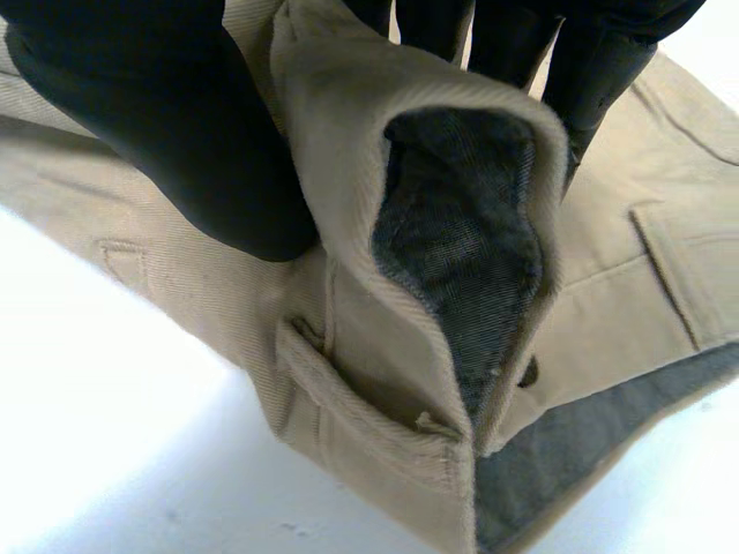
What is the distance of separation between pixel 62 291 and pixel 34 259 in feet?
0.042

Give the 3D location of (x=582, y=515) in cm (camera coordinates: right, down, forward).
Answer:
(6.8, 7.6, 14.2)

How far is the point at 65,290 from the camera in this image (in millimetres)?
133

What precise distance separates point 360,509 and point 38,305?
0.360 ft

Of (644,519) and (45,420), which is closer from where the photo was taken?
(45,420)

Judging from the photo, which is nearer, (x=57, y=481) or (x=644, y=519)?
(x=57, y=481)

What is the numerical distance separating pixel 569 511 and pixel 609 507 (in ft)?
0.049

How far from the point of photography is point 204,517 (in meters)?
0.119

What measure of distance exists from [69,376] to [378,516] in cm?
9.5

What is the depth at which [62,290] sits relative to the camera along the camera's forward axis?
0.436 feet

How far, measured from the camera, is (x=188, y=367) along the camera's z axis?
13.3 cm

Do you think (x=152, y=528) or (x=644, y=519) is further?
(x=644, y=519)

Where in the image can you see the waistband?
(348,139)

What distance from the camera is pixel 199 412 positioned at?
0.131 meters

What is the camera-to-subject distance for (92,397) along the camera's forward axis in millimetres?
126

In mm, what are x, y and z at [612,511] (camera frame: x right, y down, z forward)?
(79, 76, 144)

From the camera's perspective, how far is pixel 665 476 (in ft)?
0.508

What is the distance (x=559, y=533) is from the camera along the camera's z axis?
13.8 cm
